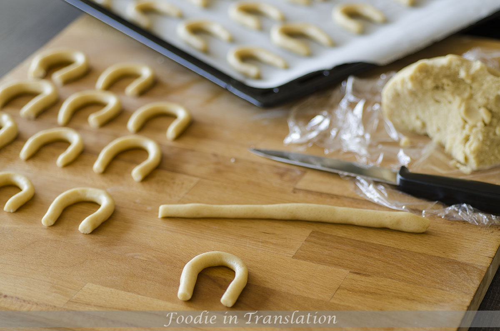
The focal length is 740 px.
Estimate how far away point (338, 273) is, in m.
0.48
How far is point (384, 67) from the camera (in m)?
0.66
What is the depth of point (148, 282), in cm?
47.5
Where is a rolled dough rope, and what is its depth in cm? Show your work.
Pixel: (302, 213)
Edge pixels: (160, 207), (428, 221)
Size in the image = sqrt((428 - 160)**2 + (221 - 207)**2) = 268 px
Physical size ~ 18.5 cm
Distance = focal length * physical size / size in the image = 740 * 18.5 / 268 = 51.1 cm
